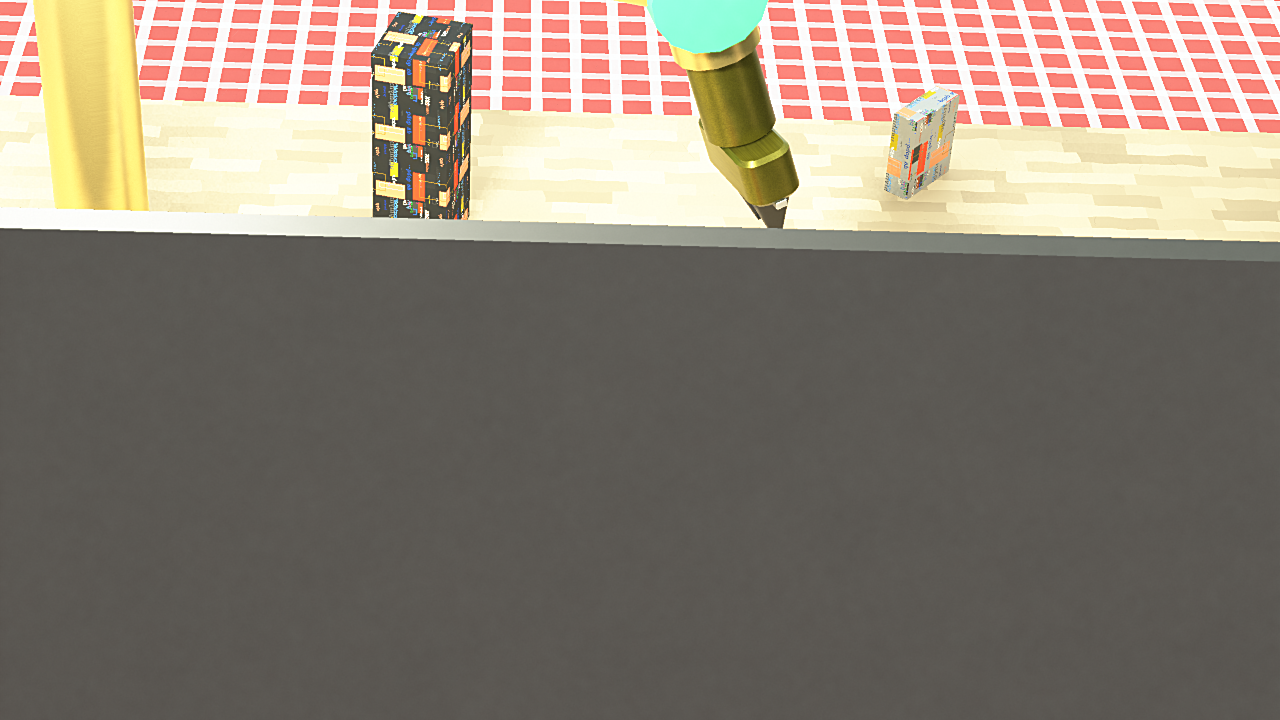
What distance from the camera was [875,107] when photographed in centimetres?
374.0

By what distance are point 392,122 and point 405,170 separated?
0.048m

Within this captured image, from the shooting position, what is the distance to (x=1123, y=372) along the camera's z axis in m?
1.474

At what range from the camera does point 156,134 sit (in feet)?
7.983

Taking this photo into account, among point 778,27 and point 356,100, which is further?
point 778,27

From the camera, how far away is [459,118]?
2245 millimetres

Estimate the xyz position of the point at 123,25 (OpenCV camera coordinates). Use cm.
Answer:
(-37.1, -24.1, 184.4)

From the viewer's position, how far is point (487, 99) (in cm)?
369.9

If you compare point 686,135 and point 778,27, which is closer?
point 686,135

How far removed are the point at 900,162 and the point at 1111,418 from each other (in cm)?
92.8

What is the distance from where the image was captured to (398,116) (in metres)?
2.213

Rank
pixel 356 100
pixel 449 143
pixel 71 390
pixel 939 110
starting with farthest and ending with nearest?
pixel 356 100
pixel 939 110
pixel 449 143
pixel 71 390

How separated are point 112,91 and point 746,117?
496 millimetres

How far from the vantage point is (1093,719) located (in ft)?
5.382

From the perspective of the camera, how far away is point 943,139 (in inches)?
95.19

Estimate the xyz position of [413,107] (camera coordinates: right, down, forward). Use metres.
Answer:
(-0.195, -0.217, 2.204)

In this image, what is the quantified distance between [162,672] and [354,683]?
119 millimetres
